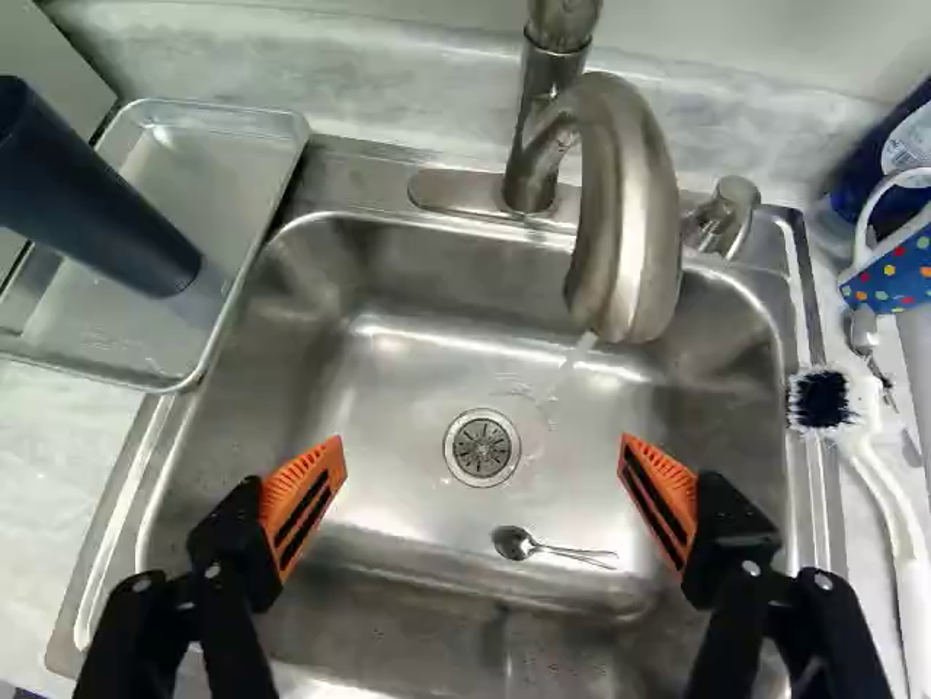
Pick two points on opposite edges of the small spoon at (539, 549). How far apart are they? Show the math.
Physical span ≈ 16.3 cm
Edge pixels: (492, 537), (613, 569)
Span in pixels = sqrt((613 - 492)^2 + (569 - 537)^2) = 125 px
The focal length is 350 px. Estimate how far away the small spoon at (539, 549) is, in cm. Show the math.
Distance from the camera = focal length * physical span / span in pixels = 350 * 16.3 / 125 = 45.6 cm
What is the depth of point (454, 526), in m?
0.477
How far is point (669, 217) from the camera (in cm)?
14.4
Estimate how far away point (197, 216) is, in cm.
37.0
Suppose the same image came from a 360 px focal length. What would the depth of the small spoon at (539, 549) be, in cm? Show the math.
Distance from the camera = focal length * physical span / span in pixels = 360 * 16.3 / 125 = 46.9 cm
